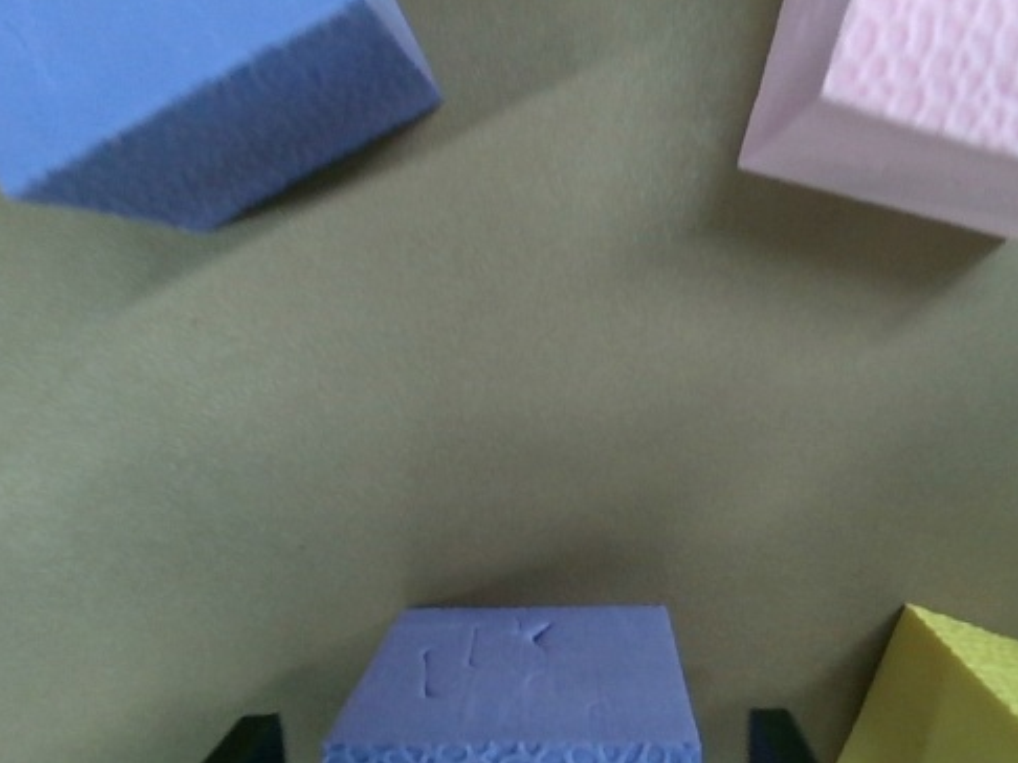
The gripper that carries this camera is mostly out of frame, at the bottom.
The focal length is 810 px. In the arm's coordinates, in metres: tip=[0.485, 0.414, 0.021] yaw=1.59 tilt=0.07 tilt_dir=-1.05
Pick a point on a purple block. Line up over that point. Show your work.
Purple block: at (512, 753)
Going straight down, the gripper lands at: (517, 728)
Gap right in the picture ≈ 0.003 m
Gap up in the picture ≈ 0.015 m, ignoring height (the point only appears below the landing spot because of the viewpoint)
Picture right, in the arm's axes = (cos(yaw), sin(yaw)) = (cos(1.59), sin(1.59)) = (-0.019, 1.000)
Picture up, in the arm's axes = (-sin(yaw), cos(yaw)) = (-1.000, -0.019)
Move = gap right × picture right + gap up × picture up = 0.003 × (-0.019, 1.000) + 0.015 × (-1.000, -0.019) = (-0.015, 0.003) m
Goal = tip + move = (0.485, 0.414) + (-0.015, 0.003) = (0.470, 0.417) m
Distance to move = √((-0.015)² + 0.003²) = 0.015 m
Already lined up (within 0.02 m)? 0.015 < 0.02, so yes
